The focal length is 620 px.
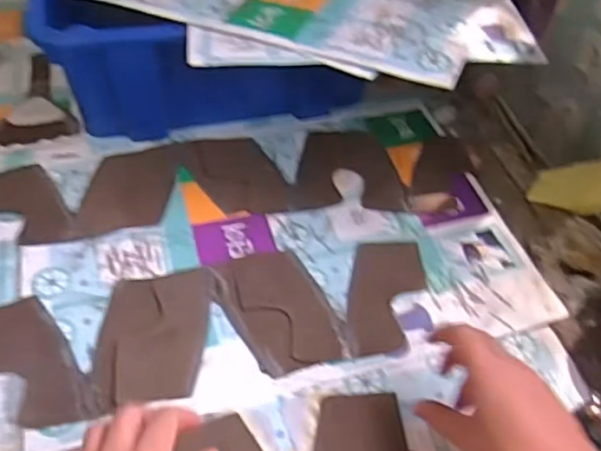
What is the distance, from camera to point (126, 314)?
612 millimetres

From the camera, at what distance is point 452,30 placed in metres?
0.683

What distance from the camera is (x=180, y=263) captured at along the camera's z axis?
662 millimetres

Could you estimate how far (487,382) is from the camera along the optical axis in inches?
17.72

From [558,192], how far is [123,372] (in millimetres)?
514

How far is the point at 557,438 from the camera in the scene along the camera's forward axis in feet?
1.363

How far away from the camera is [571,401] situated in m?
0.551

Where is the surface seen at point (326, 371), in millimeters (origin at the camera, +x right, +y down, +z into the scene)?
(25, 138, 578)

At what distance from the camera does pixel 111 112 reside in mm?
769

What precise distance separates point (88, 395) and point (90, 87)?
0.364 m

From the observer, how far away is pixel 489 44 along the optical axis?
674 mm

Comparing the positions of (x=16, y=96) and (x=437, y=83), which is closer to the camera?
(x=437, y=83)

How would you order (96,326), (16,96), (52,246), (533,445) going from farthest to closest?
(16,96) > (52,246) > (96,326) > (533,445)

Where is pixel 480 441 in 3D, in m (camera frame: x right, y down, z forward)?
(0.131, 0.157, 0.441)

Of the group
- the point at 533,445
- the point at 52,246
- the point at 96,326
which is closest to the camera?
the point at 533,445

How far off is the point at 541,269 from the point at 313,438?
0.306 m

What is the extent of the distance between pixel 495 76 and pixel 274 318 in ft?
1.611

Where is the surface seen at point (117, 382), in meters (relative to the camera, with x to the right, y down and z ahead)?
(-0.164, 0.142, 0.559)

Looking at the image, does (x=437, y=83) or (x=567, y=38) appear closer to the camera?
(x=437, y=83)

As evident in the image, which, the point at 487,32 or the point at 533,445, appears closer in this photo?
the point at 533,445

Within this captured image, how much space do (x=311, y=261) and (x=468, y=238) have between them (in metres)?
0.178

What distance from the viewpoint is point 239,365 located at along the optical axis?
0.582 m

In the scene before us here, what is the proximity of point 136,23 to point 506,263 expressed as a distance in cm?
48.2
